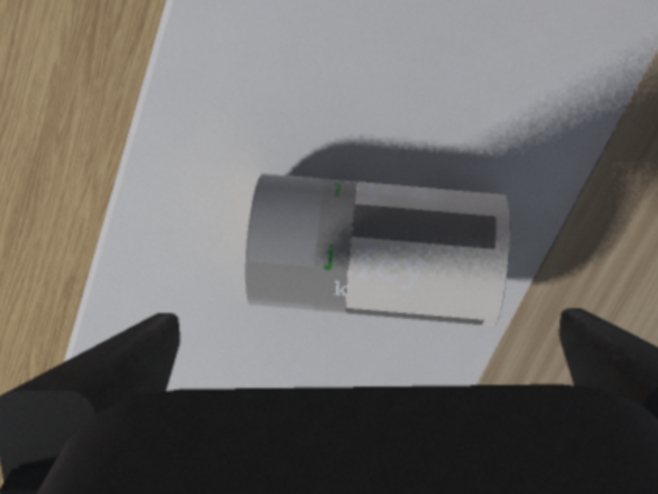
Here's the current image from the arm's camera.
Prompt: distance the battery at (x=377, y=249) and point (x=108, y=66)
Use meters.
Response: 0.708

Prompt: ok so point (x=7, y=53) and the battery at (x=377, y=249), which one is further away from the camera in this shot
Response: point (x=7, y=53)

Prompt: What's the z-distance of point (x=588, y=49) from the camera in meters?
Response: 0.202

